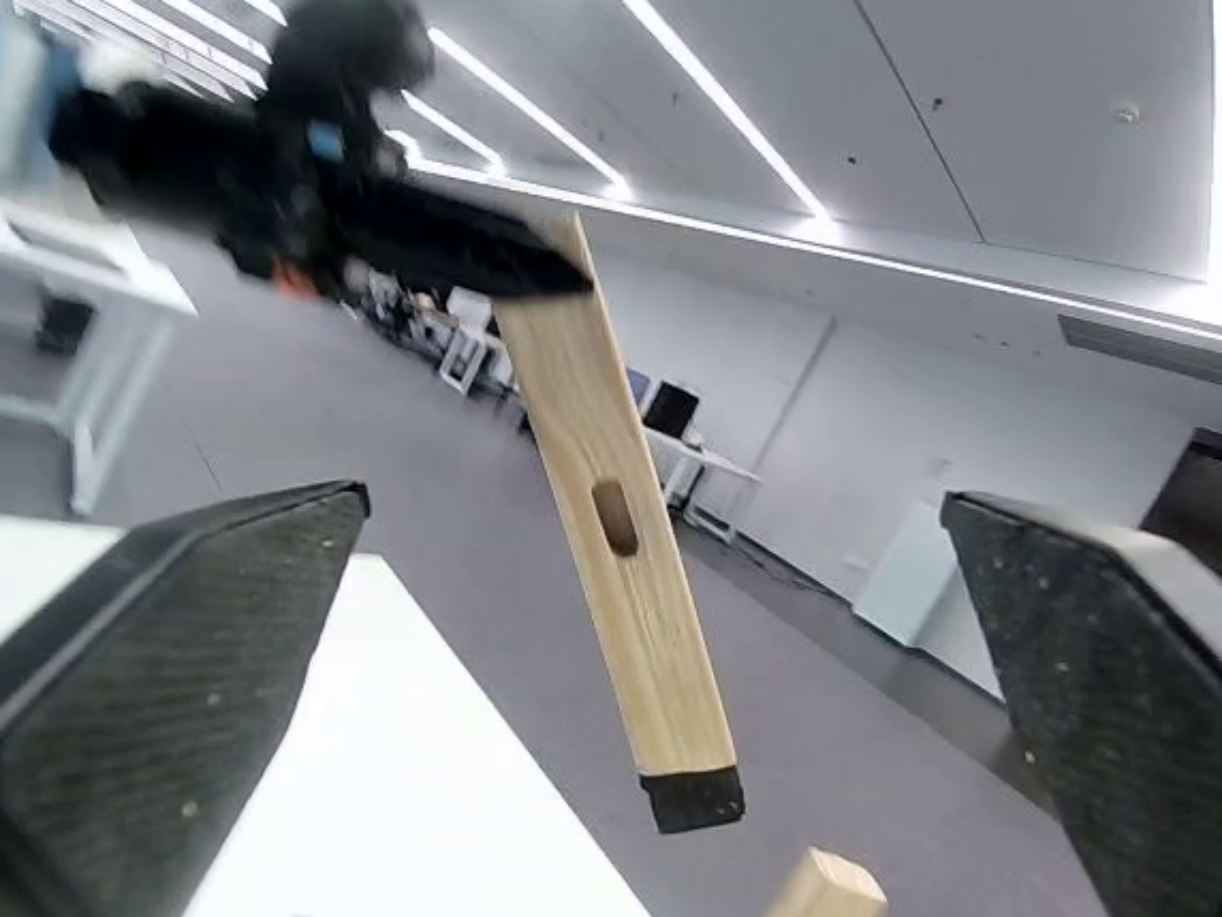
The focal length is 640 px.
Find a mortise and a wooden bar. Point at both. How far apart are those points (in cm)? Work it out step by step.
Mortise: pixel (609, 499), depth ≈ 21.3 cm
Wooden bar: pixel (562, 347), depth ≈ 21.0 cm
Difference across the image ≈ 5.2 cm
Depth difference = 21.3 − 21.0 = 0.3 cm
Straight-line distance = √(difference across the image² + depth difference²) = √(5.2² + 0.3²) = 5.2 cm
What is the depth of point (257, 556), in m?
0.07
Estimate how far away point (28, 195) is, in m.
0.19
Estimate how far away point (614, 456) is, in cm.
21.2
